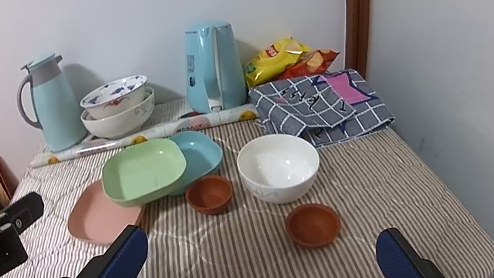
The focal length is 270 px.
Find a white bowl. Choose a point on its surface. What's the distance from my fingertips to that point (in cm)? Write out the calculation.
Where the fingertips would meet: at (264, 224), depth ≈ 12.9 cm
White bowl: at (277, 165), depth ≈ 43.5 cm
Ahead = object depth − fingertip depth = 43.5 − 12.9 = 30.6 cm
Right of the fingertips ≈ 2.3 cm
Down from the fingertips ≈ -1.1 cm
Straight-line distance = √(ahead² + right² + down²) = √(30.6² + 2.3² + (-1.1)²) = 30.7 cm
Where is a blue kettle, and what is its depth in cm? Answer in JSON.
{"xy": [216, 86], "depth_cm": 53.1}
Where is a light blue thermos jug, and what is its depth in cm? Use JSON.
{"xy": [55, 104], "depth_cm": 50.1}
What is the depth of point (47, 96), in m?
0.478
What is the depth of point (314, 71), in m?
0.590
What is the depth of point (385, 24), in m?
0.610
